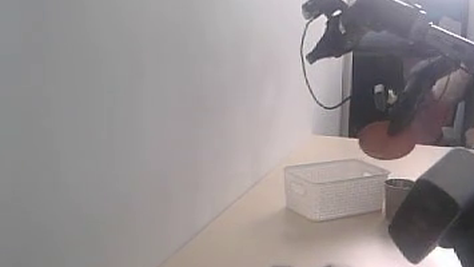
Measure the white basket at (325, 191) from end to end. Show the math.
Real span ≈ 18.5 cm
Endpoints: (286, 195), (383, 184)
Apparent span = √((383 - 286)² + (195 - 184)²) = 98 px
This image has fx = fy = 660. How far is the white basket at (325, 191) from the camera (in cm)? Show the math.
Distance from the camera = focal length × real span / apparent span = 660 × 18.5 / 98 = 124.6 cm
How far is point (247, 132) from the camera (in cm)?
133.9
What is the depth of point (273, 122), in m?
1.492
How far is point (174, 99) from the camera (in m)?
0.997
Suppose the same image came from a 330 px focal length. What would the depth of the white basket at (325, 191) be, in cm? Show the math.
Distance from the camera = focal length × real span / apparent span = 330 × 18.5 / 98 = 62.3 cm
